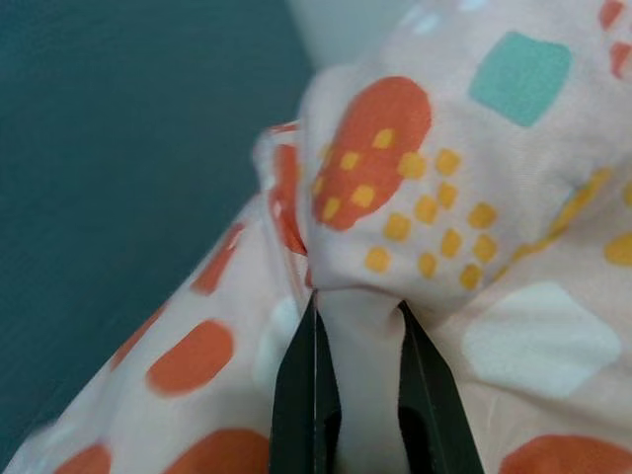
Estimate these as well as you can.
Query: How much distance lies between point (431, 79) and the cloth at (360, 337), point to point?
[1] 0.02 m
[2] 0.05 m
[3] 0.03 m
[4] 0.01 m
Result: 2
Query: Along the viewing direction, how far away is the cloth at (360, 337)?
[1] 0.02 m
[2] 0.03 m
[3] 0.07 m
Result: 3
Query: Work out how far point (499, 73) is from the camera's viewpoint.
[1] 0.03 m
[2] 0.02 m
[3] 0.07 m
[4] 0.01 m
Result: 3
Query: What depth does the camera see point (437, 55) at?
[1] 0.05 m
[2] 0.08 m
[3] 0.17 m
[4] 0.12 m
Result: 2
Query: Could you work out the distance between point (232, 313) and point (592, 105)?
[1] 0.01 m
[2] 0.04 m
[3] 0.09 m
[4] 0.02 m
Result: 3
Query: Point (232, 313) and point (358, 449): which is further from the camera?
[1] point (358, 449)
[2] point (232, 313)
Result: 2
